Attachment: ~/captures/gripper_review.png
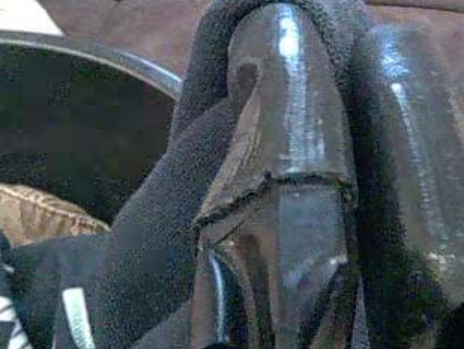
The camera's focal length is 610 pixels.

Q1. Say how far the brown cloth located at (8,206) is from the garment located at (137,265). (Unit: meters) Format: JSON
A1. {"value_m": 0.234}

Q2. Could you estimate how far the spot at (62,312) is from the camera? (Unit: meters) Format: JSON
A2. {"value_m": 0.208}

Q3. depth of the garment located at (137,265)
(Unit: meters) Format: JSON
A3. {"value_m": 0.129}

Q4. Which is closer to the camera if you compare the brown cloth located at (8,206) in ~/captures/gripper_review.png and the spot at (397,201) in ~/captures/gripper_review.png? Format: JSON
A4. {"value": "spot at (397,201) in ~/captures/gripper_review.png"}

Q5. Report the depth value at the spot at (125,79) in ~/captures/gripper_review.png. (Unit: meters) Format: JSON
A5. {"value_m": 0.281}

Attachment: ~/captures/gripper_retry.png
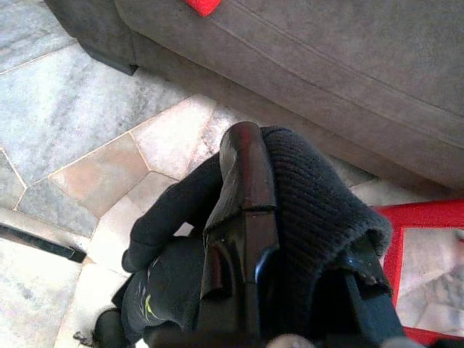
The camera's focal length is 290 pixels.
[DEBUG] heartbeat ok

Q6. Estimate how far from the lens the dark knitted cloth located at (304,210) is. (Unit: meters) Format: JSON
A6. {"value_m": 0.063}

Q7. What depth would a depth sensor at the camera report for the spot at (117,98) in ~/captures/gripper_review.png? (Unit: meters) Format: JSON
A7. {"value_m": 0.293}

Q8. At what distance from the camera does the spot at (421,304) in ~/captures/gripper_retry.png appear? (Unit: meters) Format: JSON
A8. {"value_m": 0.750}

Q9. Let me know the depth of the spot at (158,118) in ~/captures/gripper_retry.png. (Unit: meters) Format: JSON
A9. {"value_m": 0.740}

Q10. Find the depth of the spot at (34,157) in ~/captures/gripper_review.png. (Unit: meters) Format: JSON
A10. {"value_m": 0.339}

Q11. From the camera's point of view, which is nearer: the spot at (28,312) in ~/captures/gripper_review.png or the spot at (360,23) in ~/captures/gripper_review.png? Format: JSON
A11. {"value": "spot at (360,23) in ~/captures/gripper_review.png"}

